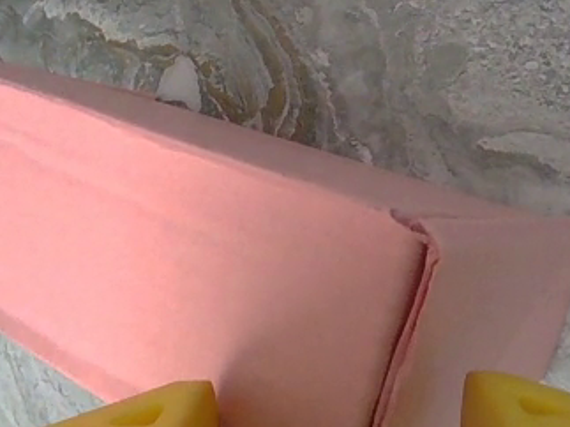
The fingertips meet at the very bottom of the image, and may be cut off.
measured fingertip distance to the box near 120,237	4.2 cm
